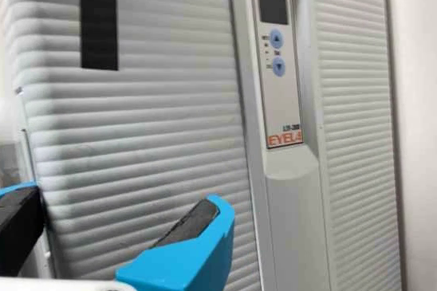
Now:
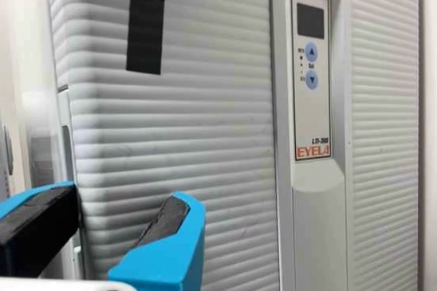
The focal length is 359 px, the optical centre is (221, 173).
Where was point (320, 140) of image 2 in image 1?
[291, 127]
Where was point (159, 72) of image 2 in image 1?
[117, 68]
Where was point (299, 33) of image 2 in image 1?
[262, 20]
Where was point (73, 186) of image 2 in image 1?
[37, 188]
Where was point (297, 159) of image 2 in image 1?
[269, 147]
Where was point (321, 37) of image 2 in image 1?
[285, 22]
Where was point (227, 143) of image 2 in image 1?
[195, 136]
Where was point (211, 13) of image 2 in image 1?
[168, 4]
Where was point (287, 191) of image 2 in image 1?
[261, 180]
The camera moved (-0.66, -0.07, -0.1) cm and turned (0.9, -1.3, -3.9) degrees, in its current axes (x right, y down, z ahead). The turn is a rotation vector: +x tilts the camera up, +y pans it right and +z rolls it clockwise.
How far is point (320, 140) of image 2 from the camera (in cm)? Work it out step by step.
Match in image 1: (291, 127)
Lens distortion: small
Without the rotation = (291, 127) rotated by (-0.9, 1.3, 3.9) degrees = (302, 138)
Disparity in x = 302 - 320 = -18 px
Pixels from centre = 302 - 221 = 81 px
Depth = (focal length * move right - pixels from centre * move ahead) / disparity = (359 * (-0.66) - 81 * (-0.1)) / (-18) = (-236.94 - (-8.1)) / (-18) = -228.84 / (-18) = 12.7 cm
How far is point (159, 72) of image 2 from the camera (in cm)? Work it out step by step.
Match in image 1: (117, 68)
Lens distortion: small
Without the rotation = (117, 68) rotated by (-0.9, 1.3, 3.9) degrees = (133, 68)
Disparity in x = 133 - 159 = -26 px
Pixels from centre = 133 - 221 = -88 px
Depth = (focal length * move right - pixels from centre * move ahead) / disparity = (359 * (-0.66) - (-88) * (-0.1)) / (-26) = (-236.94 - 8.8) / (-26) = -245.74 / (-26) = 9.5 cm
